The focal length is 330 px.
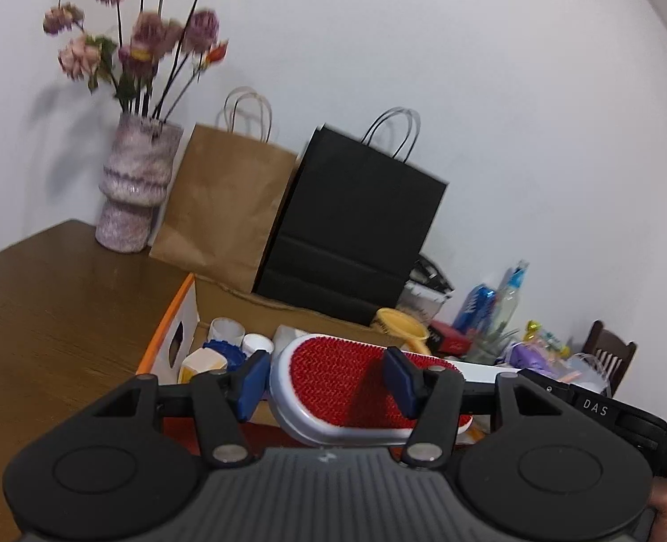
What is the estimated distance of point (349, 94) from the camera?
0.59 metres

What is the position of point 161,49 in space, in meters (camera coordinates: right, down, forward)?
(-0.245, -0.320, 0.351)

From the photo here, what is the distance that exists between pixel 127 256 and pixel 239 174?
0.826 feet

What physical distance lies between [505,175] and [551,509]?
2.681 ft

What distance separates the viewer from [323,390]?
0.12 meters

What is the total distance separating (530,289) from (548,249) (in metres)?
0.13

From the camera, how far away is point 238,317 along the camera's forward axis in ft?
1.40

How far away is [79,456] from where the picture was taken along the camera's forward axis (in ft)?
0.15

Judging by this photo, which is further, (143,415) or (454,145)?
(454,145)

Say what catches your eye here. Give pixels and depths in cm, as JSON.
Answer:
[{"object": "wooden table", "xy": [54, 307], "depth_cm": 29.8}, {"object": "brown paper bag", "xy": [228, 208], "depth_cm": 56.2}, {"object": "open cardboard box", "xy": [183, 316], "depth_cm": 34.3}, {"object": "black paper bag", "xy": [353, 226], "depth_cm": 57.1}]

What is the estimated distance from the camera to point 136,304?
1.309 feet

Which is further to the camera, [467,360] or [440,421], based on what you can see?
[467,360]

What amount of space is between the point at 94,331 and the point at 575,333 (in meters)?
1.30

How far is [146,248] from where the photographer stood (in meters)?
0.58

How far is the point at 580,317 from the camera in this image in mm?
915

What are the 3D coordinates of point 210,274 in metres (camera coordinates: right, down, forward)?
(-0.222, 0.006, 0.571)

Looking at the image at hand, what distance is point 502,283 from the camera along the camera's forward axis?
803mm

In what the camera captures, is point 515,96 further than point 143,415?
Yes
